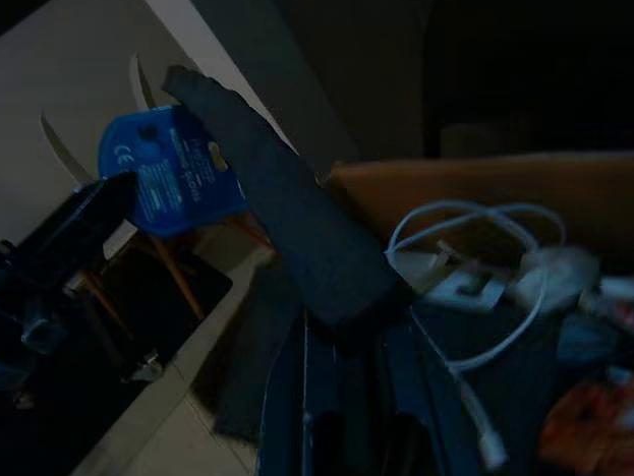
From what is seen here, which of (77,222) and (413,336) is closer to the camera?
(413,336)

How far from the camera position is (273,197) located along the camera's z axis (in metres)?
0.111

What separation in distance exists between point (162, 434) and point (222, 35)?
0.928 m

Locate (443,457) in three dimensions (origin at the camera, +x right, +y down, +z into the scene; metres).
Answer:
(0.019, 0.034, 0.064)

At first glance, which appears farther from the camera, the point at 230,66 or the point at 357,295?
the point at 230,66

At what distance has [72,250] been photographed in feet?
0.688

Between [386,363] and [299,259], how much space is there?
31 millimetres

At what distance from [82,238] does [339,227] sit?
0.171m

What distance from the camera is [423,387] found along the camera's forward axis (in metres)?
0.071

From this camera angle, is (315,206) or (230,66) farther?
(230,66)

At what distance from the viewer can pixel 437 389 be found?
0.071 m

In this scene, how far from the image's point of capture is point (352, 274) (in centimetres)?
8.5

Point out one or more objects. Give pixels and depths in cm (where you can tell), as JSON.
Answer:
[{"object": "blue packet", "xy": [171, 182]}, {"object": "strip", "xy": [283, 227], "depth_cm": 10.2}, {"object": "white cable", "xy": [516, 229]}]

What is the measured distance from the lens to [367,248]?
0.090m

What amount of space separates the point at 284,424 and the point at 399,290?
0.034 m

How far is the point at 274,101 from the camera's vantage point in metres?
0.682

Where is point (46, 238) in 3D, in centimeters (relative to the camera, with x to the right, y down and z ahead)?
(-13.6, 0.0, 20.6)

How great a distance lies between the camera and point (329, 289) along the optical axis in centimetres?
8.6
